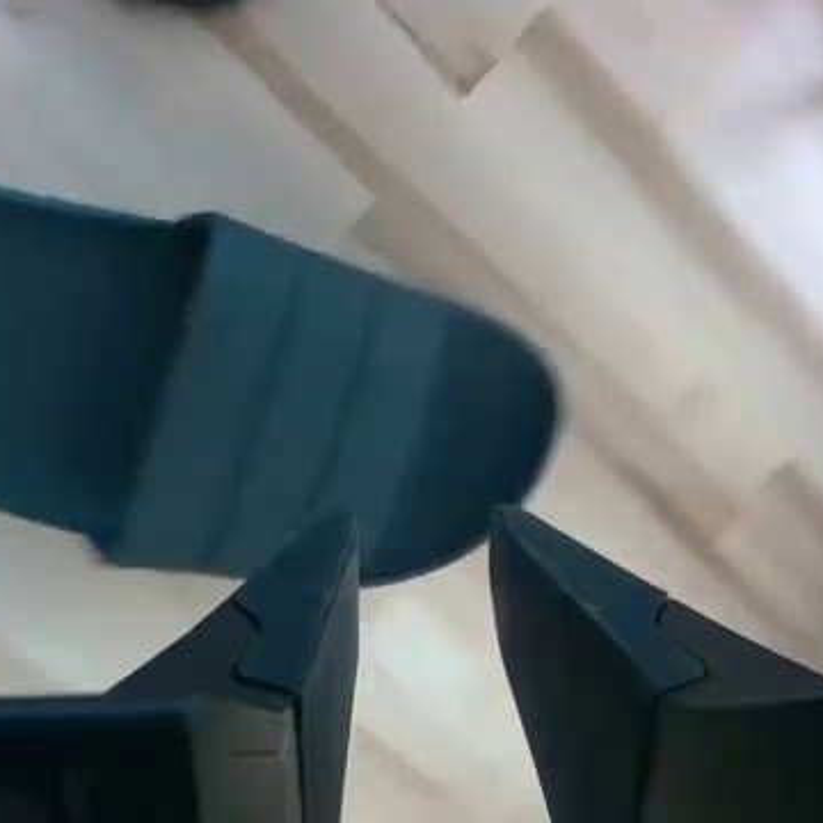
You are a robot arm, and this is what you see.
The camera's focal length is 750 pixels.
How far is the black slide at (x=154, y=380) from the end effector fingertips in centimetres? 13.8 cm
